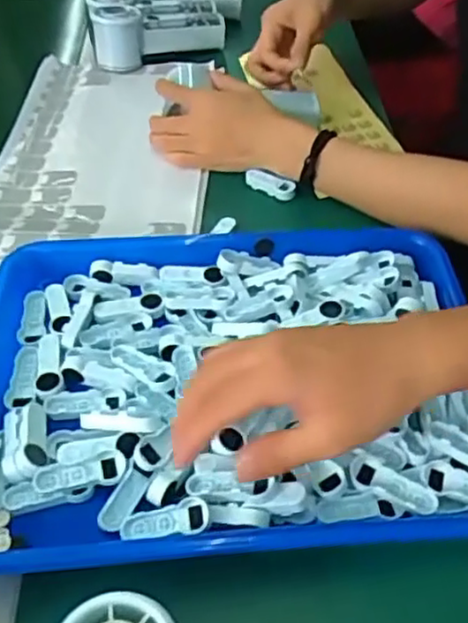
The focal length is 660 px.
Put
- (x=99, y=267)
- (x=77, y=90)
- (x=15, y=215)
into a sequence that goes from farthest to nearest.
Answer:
(x=77, y=90), (x=15, y=215), (x=99, y=267)

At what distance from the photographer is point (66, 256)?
497mm

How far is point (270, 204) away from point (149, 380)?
0.792 ft

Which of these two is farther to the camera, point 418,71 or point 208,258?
point 418,71

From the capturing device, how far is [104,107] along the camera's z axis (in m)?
0.706

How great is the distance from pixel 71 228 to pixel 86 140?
5.89 inches

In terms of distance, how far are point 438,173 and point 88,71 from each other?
40.7 centimetres

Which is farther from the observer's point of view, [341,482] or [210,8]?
[210,8]

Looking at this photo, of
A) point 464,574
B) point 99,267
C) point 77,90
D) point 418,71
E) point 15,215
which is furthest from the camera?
point 418,71

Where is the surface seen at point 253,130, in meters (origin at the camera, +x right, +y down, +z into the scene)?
(0.018, -0.160, 0.581)

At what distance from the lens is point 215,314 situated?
1.565 feet

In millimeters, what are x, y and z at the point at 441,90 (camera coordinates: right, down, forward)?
(372, -398, 1177)

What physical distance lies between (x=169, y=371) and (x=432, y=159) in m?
0.275

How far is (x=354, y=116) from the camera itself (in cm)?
67.0

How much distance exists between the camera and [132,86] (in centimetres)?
73.0

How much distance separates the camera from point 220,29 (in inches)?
30.38

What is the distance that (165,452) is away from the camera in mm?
390

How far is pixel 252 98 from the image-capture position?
58.4 cm

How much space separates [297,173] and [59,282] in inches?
8.98

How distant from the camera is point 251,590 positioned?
376mm

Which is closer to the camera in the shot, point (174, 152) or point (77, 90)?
point (174, 152)

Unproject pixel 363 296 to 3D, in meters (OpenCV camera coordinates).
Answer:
(0.090, -0.011, 0.461)

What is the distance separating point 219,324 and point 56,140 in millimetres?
309
